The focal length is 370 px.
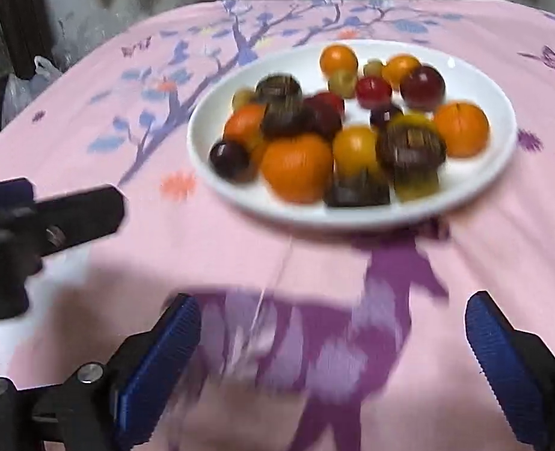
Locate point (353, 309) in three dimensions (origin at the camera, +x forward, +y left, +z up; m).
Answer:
(0.191, -0.039, -0.045)

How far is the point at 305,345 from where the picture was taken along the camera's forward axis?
0.18 meters

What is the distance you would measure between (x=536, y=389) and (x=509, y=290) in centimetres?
12.0

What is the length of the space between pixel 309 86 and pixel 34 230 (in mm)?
303

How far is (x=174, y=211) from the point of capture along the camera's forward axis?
0.869ft

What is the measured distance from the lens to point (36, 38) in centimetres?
117.1

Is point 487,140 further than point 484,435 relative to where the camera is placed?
Yes

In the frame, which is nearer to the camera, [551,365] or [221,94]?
[551,365]

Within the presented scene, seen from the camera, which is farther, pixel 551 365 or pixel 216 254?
pixel 216 254

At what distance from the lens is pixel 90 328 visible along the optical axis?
0.21m

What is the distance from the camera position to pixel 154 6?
3.562ft

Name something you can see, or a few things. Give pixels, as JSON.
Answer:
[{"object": "white oval plate", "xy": [489, 160]}]

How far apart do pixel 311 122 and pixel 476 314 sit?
16.4cm

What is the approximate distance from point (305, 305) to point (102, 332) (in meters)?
0.13

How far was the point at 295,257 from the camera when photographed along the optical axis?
0.22 meters

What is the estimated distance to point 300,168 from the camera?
8.33 inches

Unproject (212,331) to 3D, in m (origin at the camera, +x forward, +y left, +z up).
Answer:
(0.196, 0.037, -0.058)

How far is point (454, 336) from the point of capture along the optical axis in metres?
0.17
